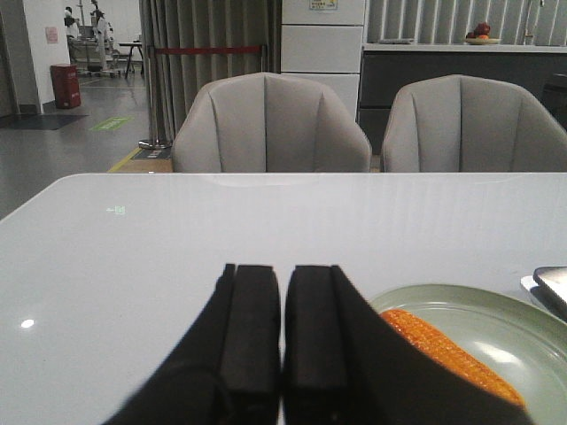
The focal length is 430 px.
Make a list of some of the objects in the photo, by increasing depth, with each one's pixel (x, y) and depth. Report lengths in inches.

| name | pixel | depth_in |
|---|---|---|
| orange bread | [431, 341] | 13.4 |
| light green plate | [526, 345] | 15.1 |
| beige armchair | [261, 121] | 46.7 |
| beige armchair | [450, 123] | 47.7 |

